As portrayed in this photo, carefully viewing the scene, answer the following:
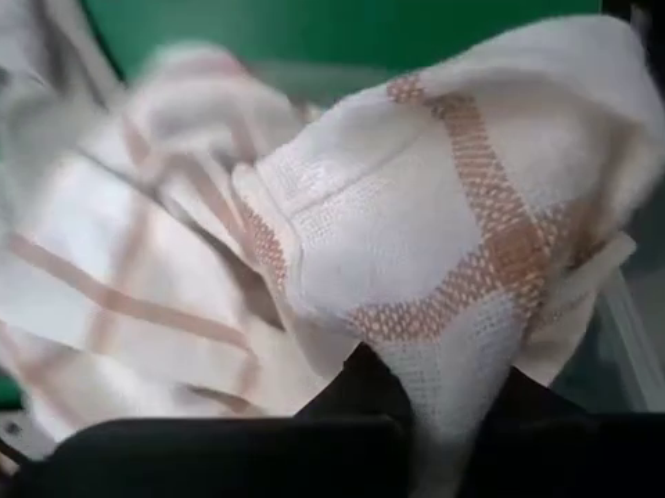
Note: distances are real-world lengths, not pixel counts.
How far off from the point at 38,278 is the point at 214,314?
7.1 centimetres

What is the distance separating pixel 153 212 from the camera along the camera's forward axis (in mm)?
162

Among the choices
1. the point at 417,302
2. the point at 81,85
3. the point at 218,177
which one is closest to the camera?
the point at 417,302

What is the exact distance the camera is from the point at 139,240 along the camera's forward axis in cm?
16.4

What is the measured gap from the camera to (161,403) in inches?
6.54

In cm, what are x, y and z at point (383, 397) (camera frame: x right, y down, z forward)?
(0.7, 2.1, 6.3)

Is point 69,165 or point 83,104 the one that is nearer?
point 69,165

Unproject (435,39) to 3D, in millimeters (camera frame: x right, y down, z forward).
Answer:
(71, -144, 303)

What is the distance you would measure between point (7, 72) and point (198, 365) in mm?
238

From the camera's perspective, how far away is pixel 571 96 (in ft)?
0.285

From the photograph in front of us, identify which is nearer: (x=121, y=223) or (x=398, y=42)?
(x=121, y=223)

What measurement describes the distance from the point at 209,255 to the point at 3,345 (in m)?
0.096

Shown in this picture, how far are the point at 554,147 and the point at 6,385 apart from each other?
0.393m

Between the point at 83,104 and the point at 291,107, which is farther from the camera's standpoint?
the point at 83,104

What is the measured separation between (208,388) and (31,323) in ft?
0.227

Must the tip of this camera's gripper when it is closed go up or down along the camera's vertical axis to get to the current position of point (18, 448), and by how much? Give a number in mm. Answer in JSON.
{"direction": "down", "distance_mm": 123}

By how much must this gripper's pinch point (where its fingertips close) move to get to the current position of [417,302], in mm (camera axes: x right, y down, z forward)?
(-2, -10, -22)

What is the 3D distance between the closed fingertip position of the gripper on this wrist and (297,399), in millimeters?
57

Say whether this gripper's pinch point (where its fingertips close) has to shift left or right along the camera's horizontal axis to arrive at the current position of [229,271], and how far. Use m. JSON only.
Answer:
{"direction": "left", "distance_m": 0.053}

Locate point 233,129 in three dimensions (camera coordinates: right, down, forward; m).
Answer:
(-0.034, -0.042, 0.160)

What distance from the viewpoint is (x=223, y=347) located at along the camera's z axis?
0.158 meters

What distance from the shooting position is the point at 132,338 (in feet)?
0.535

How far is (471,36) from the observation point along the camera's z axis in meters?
0.303

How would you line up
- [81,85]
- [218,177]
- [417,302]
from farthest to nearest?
[81,85] → [218,177] → [417,302]

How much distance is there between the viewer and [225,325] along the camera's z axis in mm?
155

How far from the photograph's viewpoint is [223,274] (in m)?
0.152

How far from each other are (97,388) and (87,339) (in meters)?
0.023
